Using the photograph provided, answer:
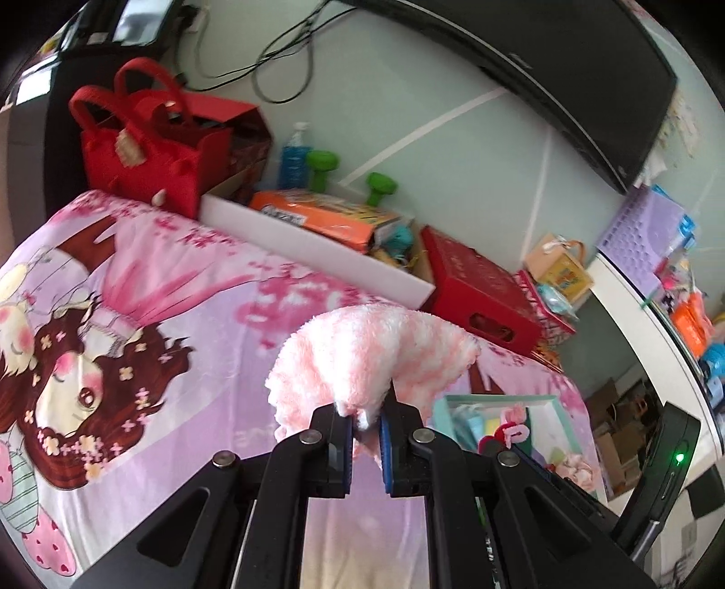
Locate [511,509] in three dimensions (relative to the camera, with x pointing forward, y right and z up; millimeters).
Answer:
(45, 35, -46)

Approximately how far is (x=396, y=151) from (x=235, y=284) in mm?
502

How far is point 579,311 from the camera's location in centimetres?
87.3

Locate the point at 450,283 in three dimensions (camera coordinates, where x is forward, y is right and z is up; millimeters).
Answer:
(507, 169, 53)

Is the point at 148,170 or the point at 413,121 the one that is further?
the point at 413,121

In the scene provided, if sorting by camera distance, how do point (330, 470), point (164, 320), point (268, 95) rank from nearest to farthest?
point (330, 470) → point (164, 320) → point (268, 95)

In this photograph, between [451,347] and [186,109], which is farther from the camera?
[186,109]

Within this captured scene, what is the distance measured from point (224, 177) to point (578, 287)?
3.172 ft

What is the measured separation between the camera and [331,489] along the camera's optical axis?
6.4cm

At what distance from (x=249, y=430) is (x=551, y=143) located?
0.863 meters

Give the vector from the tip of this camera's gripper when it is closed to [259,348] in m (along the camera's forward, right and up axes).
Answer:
(0.136, -0.102, -0.002)

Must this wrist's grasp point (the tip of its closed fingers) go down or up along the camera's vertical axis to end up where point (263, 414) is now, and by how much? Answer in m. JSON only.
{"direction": "down", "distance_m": 0.054}

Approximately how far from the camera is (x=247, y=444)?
0.638ft

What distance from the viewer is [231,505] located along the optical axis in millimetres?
52

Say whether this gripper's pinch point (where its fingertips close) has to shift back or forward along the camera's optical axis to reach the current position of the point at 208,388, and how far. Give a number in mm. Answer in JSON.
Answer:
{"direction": "forward", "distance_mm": 80}

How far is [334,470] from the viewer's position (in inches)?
2.68

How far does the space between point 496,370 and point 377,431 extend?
1.315 feet

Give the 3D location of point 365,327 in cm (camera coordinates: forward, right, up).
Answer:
(11.8, 0.2, -0.7)

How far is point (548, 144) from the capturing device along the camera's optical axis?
51.0 centimetres

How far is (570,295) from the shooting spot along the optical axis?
2.279 ft

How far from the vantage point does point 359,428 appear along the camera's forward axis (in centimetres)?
9.9

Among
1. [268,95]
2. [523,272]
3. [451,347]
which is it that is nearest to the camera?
[451,347]

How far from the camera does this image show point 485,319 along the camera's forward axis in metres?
0.552

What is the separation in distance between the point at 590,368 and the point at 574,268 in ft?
2.943

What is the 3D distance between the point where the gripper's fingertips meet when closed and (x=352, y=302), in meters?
0.264

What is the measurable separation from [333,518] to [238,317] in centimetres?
21.8
